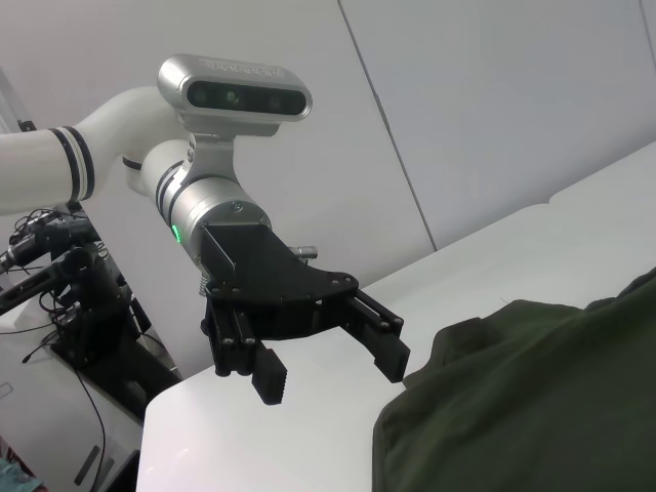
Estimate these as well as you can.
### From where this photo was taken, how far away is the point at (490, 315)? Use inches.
25.9

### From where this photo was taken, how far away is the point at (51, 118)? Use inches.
29.7

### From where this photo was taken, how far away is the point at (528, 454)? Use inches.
17.9

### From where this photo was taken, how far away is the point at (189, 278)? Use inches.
33.5

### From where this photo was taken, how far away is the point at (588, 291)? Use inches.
24.3

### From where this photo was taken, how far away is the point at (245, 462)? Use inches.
23.8

